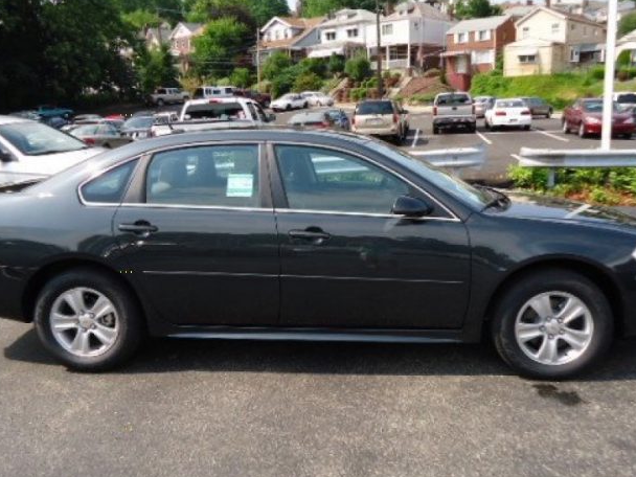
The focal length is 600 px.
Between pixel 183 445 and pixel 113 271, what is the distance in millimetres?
1328

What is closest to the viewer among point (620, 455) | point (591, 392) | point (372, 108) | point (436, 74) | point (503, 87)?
point (620, 455)

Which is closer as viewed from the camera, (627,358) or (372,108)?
(627,358)

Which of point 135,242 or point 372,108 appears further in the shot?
point 372,108

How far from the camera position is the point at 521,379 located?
3.82 metres

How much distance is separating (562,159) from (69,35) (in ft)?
154

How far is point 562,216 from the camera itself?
3.92 m

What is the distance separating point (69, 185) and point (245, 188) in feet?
4.02

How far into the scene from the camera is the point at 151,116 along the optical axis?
25295mm

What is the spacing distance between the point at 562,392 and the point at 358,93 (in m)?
55.2

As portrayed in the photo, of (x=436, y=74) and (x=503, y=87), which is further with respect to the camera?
(x=436, y=74)

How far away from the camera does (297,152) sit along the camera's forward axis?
158 inches

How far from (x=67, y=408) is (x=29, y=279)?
944 mm

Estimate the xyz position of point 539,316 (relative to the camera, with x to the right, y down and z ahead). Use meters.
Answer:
(1.38, 0.48, 3.75)

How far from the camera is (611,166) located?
911 centimetres

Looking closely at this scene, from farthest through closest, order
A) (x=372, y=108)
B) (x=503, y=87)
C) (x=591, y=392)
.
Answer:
(x=503, y=87) → (x=372, y=108) → (x=591, y=392)

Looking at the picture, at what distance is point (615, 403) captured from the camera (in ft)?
11.5

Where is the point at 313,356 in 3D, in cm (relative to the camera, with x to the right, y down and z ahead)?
(-3, 82, 425)

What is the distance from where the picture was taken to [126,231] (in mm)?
3933

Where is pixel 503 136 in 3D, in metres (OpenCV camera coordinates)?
(7.43, -4.09, 23.90)

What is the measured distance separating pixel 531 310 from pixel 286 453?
175cm

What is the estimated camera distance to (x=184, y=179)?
4.04 m

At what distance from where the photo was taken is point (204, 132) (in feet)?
13.7
